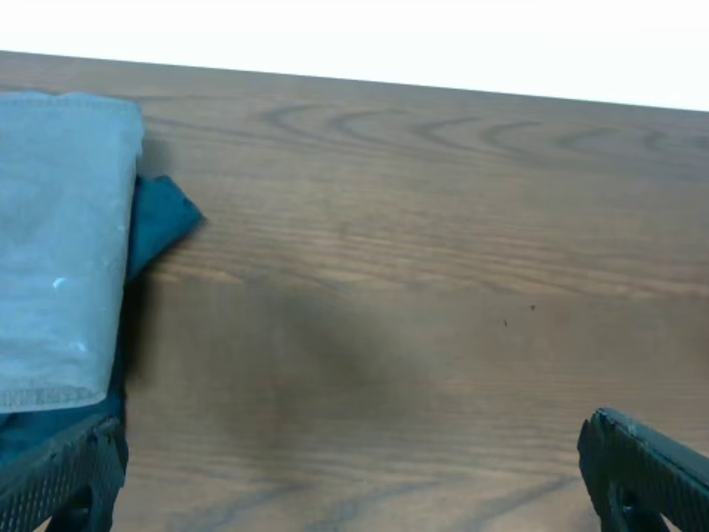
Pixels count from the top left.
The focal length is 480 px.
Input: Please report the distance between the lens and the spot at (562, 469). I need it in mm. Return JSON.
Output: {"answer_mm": 397}
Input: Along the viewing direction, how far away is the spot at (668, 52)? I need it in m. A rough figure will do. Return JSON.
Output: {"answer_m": 0.66}
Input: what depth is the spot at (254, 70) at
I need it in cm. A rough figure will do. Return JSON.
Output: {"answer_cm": 67}
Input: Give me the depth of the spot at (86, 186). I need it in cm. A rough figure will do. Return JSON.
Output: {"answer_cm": 37}
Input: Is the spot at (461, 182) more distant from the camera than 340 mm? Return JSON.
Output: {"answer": true}
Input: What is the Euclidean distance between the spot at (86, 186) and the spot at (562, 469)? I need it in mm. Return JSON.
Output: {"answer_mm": 445}
